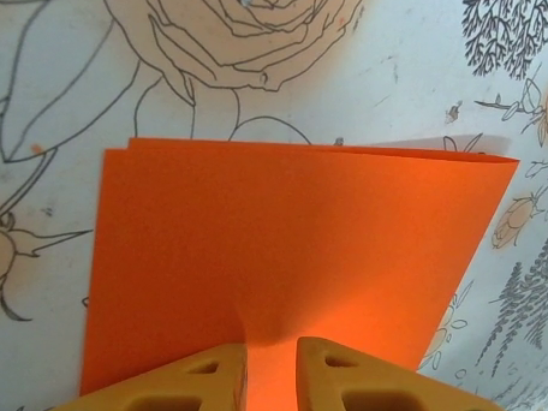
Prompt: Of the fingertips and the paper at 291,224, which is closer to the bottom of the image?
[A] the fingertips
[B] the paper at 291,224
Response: A

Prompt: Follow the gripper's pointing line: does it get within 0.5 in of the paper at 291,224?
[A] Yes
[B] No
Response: B

